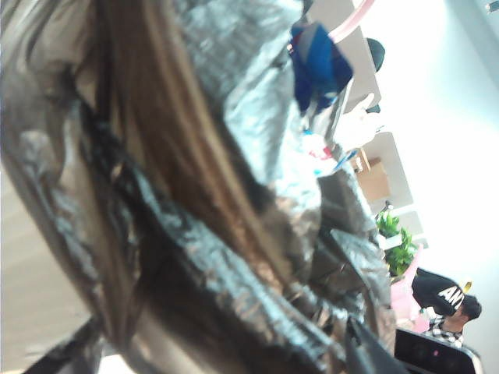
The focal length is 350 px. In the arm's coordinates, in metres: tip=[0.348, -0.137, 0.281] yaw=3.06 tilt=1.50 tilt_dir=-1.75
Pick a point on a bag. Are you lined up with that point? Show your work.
Bag: pixel (196, 195)
Where the gripper would land if it went straight down: (221, 329)
Error right in the picture ≈ -0.027 m
Error up in the picture ≈ 0.024 m
Picture right, in the arm's axes = (cos(yaw), sin(yaw)) = (cos(3.06), sin(3.06)) = (-0.997, 0.082)
Picture up, in the arm's axes = (-sin(yaw), cos(yaw)) = (-0.082, -0.997)
Move = error right · picture right + error up · picture up = -0.027 · (-0.997, 0.082) + 0.024 · (-0.082, -0.997) = (0.025, -0.026) m
Target = tip + move = (0.348, -0.137) + (0.025, -0.026) = (0.373, -0.163) m
Length of the move = √(0.025² + (-0.026)²) = 0.036 m
Lined up (within 0.02 m)? 0.036 ≥ 0.02, so no
